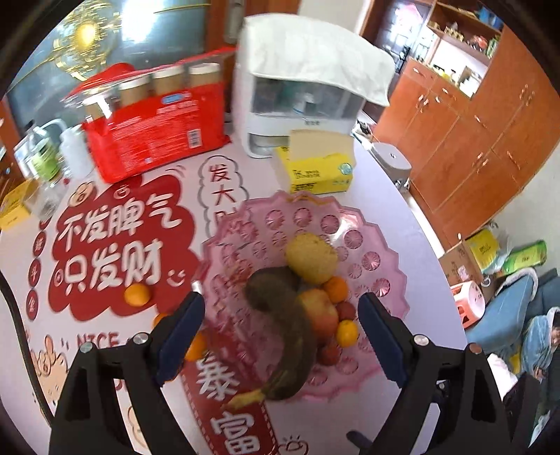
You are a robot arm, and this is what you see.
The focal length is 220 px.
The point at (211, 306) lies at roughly 22 cm from the camera.
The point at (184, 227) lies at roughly 33 cm from the camera.
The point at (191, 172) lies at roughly 39 cm from the camera.
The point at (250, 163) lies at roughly 42 cm from the camera.
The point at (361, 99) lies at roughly 35 cm from the camera.
